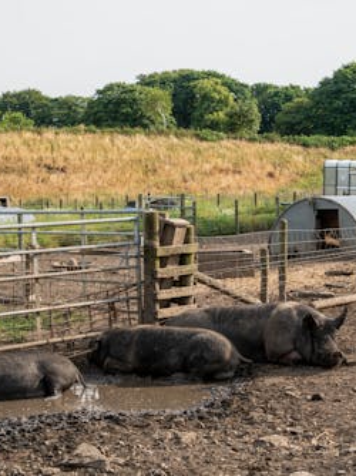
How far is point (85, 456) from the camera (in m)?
6.217
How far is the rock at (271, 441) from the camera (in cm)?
666.4
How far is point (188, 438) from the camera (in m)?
6.842
